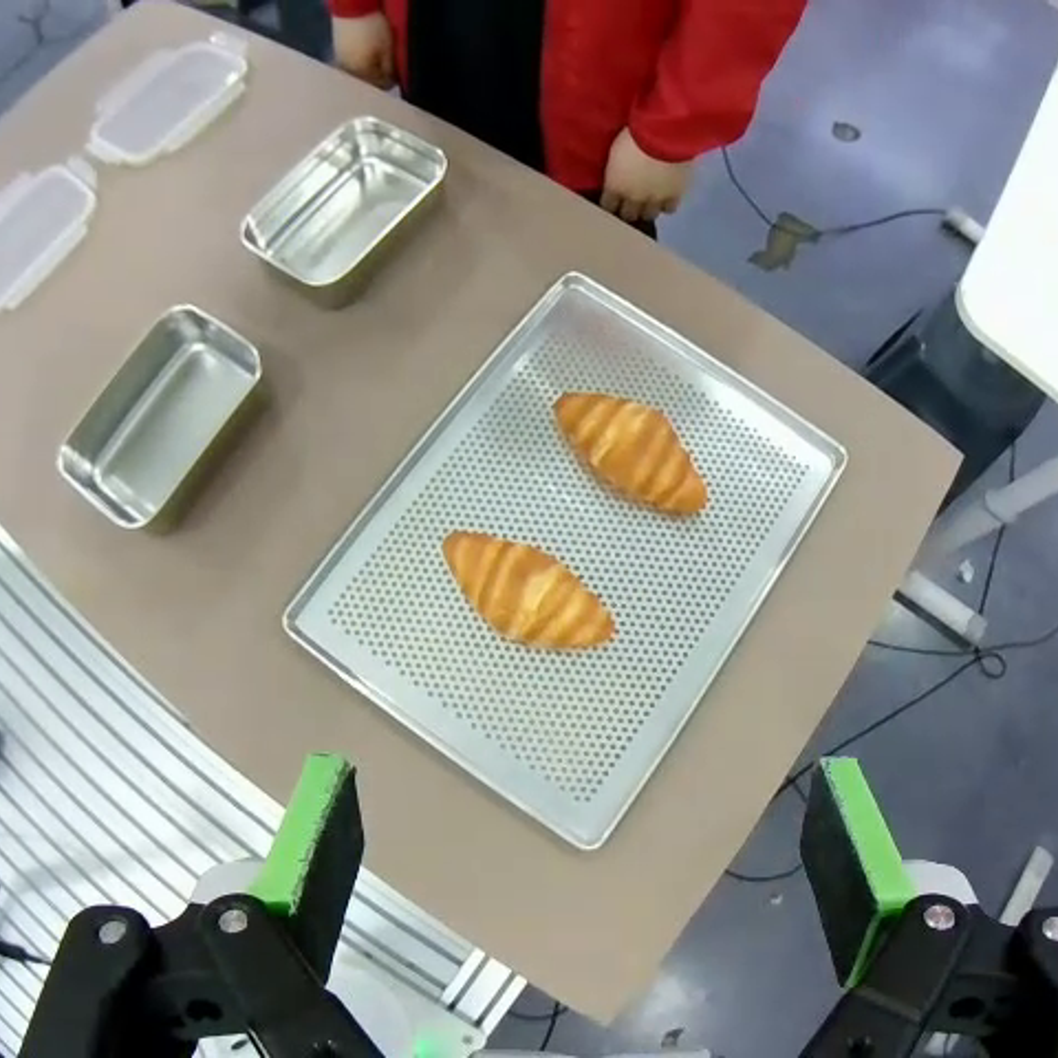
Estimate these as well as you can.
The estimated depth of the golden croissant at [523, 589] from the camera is 59 centimeters.
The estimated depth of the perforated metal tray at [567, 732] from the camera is 61 centimeters.
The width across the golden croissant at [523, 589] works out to 7 centimeters.
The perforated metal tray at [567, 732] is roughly 31 centimeters across.
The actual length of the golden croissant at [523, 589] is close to 13 centimeters.
